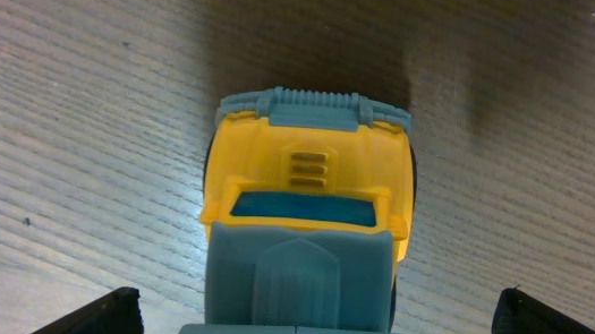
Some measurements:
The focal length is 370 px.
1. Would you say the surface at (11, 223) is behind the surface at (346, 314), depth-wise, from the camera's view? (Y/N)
Y
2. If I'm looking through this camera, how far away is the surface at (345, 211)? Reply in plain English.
Relative to the camera, the surface at (345, 211) sits at a depth of 8.0 cm.
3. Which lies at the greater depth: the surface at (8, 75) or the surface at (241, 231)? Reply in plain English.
Between the surface at (241, 231) and the surface at (8, 75), the one that lies farther from the camera is the surface at (8, 75).
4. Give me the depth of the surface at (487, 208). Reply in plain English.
From where the picture was taken, the surface at (487, 208) is about 13.7 cm away.
